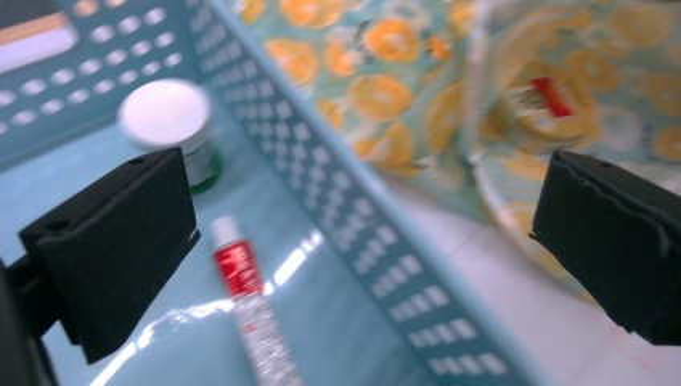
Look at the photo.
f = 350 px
For this image, determine the depth of the basket at x=378, y=266. (in mm) Tell me briefly.
That's 164mm.
Find out if the spot at x=309, y=370 is farther than 110mm from the camera
yep
Can you tell how far the little jar at x=171, y=129 is from the camera (mm)? Tell me briefly.
165mm from the camera.
does the camera sit more than 79mm from the spot at x=98, y=18
yep
Report the point-to-point distance between the little jar at x=171, y=129 and the basket at x=378, y=266. (in mm) Tell me briefly.
About 118mm, straight-line.
